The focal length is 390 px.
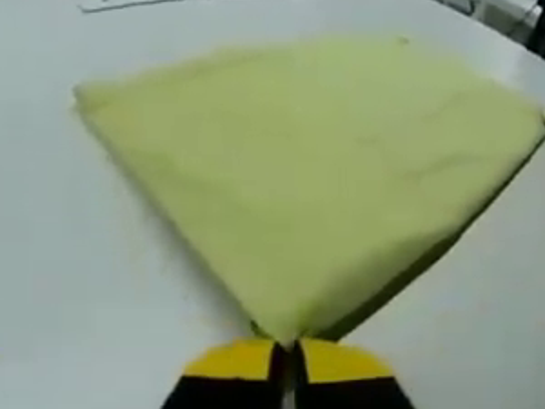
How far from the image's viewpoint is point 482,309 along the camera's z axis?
0.157 meters

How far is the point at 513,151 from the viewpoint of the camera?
0.267m

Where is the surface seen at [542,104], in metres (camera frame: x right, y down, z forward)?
(0.339, -0.120, 0.381)

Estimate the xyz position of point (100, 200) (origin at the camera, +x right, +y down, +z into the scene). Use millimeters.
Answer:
(-82, -1, 171)

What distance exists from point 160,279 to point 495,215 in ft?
0.635

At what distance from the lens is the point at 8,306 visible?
12.3 cm

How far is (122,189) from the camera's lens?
0.178 metres

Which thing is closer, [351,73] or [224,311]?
[224,311]

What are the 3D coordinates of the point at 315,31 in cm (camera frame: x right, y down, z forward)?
(4.7, -18.9, 38.9)

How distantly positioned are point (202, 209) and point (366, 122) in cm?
13.7

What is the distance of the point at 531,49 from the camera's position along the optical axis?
2.513 ft

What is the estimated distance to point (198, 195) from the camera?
0.592ft

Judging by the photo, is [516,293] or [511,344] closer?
[511,344]

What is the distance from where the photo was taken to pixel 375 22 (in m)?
0.468

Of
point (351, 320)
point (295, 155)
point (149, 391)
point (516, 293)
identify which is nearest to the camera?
point (149, 391)

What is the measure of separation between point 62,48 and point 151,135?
0.562ft

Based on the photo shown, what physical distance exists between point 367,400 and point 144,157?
0.530ft

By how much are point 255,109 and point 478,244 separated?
16.0 centimetres

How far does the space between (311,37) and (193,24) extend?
123 millimetres

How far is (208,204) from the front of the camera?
0.580 ft

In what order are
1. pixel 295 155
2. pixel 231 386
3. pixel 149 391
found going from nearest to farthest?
pixel 231 386 → pixel 149 391 → pixel 295 155

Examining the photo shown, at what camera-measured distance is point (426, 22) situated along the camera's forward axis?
1.761ft
